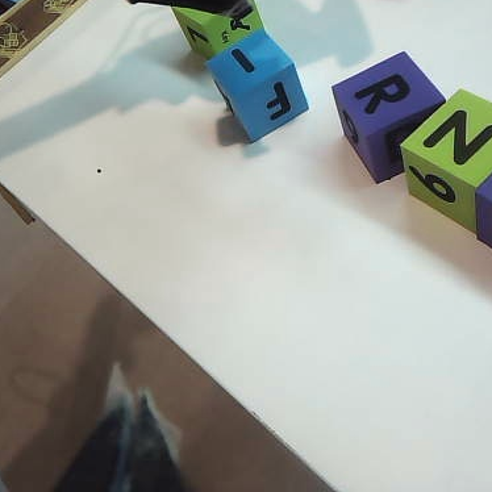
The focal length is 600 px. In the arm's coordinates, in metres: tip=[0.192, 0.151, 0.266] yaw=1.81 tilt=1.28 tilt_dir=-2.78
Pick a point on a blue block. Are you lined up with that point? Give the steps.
Blue block: pixel (254, 74)
Where the gripper would land if lowered vertically: below the image
Offset right in the image ≈ -0.018 m
Offset up in the image ≈ 0.292 m
Image right, in the arm's axes = (cos(yaw), sin(yaw)) = (cos(1.81), sin(1.81)) = (-0.237, 0.972)
Image up, in the arm's axes = (-sin(yaw), cos(yaw)) = (-0.972, -0.237)
Move = offset right · image right + offset up · image up = -0.018 · (-0.237, 0.972) + 0.292 · (-0.972, -0.237) = (-0.280, -0.087) m
New position = tip + move = (0.192, 0.151) + (-0.280, -0.087) = (-0.088, 0.064) m
Length of the move = √((-0.280)² + (-0.087)²) = 0.293 m
Lined up (within 0.02 m)? 0.293 ≥ 0.02, so no
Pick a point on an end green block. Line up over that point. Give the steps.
End green block: pixel (459, 146)
Where the gripper would land if lowered vertically: below the image
Offset right in the image ≈ 0.091 m
Offset up in the image ≈ 0.191 m
Image right, in the arm's axes = (cos(yaw), sin(yaw)) = (cos(1.81), sin(1.81)) = (-0.237, 0.972)
Image up, in the arm's axes = (-sin(yaw), cos(yaw)) = (-0.972, -0.237)
Move = offset right · image right + offset up · image up = 0.091 · (-0.237, 0.972) + 0.191 · (-0.972, -0.237) = (-0.207, 0.043) m
New position = tip + move = (0.192, 0.151) + (-0.207, 0.043) = (-0.015, 0.194) m
Length of the move = √((-0.207)² + 0.043²) = 0.211 m
Already lined up (within 0.02 m)? 0.211 ≥ 0.02, so no
